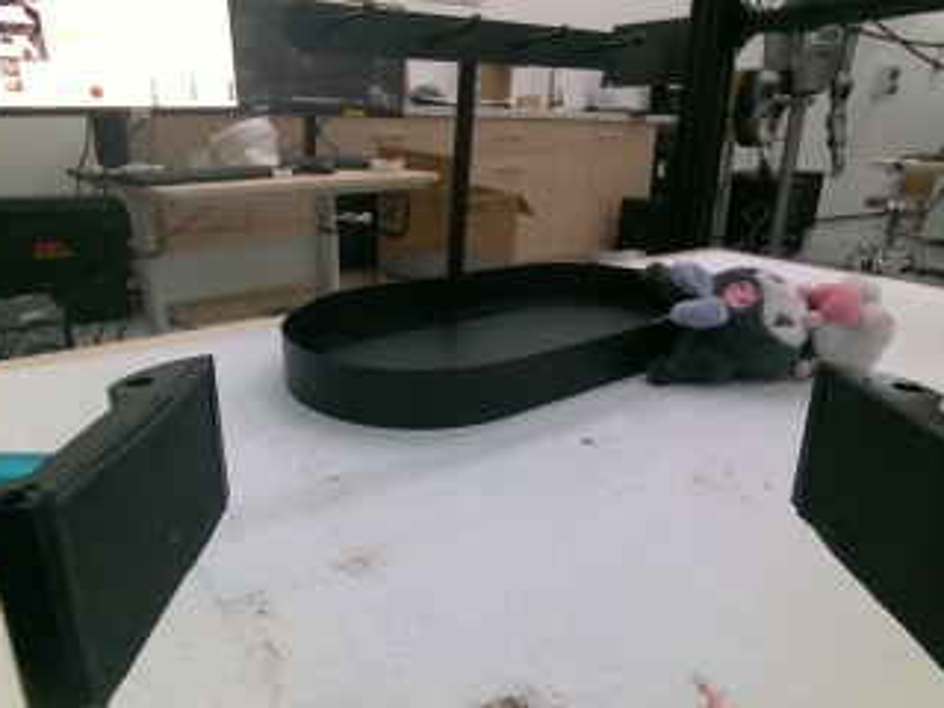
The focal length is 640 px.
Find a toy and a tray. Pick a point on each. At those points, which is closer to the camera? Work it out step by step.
Toy: pixel (747, 317), depth ~ 34.7 cm
Tray: pixel (435, 352), depth ~ 39.9 cm
Compare the depths: 34.7 < 39.9
Closer to the camera: toy
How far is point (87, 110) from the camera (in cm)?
147.7
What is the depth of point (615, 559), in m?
0.215
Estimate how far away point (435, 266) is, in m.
1.505
